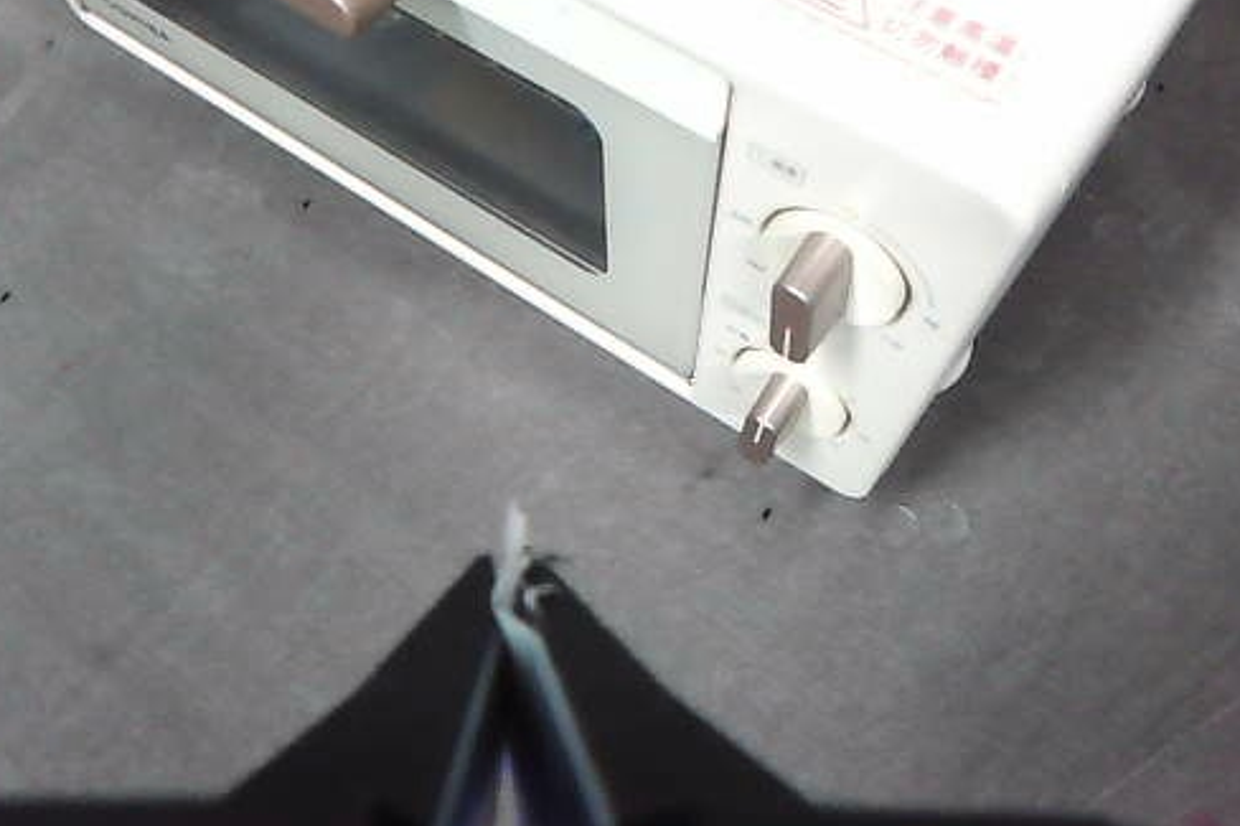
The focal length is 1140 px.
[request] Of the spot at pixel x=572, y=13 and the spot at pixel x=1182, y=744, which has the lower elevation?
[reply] the spot at pixel x=1182, y=744
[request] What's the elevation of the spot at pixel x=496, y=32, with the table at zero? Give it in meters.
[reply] 0.170 metres
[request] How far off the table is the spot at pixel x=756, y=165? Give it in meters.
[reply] 0.171 metres
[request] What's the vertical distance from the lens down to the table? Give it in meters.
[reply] 0.387 metres
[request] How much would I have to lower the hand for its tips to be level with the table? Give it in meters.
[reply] 0.255 metres
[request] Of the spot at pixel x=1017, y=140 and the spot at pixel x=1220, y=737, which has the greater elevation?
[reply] the spot at pixel x=1017, y=140
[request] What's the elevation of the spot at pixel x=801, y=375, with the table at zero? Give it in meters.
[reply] 0.096 metres
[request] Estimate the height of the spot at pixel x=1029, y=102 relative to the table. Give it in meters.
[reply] 0.201 metres
